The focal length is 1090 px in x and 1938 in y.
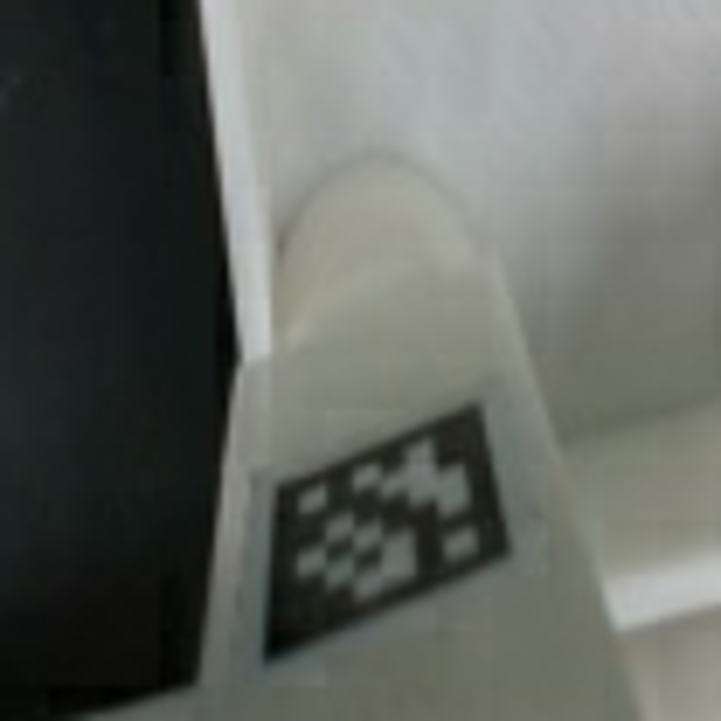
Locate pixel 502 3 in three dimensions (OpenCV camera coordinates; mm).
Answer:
(19, -27, 148)

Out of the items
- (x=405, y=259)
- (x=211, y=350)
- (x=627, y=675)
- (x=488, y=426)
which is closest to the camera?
(x=627, y=675)

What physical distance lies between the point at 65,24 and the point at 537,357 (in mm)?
70

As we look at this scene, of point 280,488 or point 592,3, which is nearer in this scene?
point 280,488

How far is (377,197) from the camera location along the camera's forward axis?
145mm

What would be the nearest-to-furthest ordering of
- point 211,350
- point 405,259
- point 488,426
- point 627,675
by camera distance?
point 627,675
point 488,426
point 405,259
point 211,350

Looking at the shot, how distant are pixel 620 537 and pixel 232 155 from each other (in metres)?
0.060

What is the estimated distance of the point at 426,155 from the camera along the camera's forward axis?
0.497 feet

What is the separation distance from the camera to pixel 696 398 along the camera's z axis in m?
0.162

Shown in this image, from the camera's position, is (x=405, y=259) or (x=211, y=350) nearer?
(x=405, y=259)

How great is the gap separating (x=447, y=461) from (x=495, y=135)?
0.059 meters

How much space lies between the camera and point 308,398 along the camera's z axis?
0.116 metres

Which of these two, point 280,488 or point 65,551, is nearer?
point 280,488

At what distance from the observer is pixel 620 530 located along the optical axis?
0.147 meters

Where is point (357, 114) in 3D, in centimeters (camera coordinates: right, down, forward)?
(0.0, -1.9, 15.0)

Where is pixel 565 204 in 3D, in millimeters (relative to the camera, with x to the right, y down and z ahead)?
(29, -12, 154)

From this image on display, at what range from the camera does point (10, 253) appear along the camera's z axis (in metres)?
0.152

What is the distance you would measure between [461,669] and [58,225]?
91 millimetres

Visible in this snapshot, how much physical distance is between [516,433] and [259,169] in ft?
0.155

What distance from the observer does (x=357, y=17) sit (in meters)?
0.147

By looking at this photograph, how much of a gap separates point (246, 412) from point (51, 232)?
1.87 inches

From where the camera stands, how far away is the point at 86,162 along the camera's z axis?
0.150 metres

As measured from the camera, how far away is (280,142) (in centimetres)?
15.0
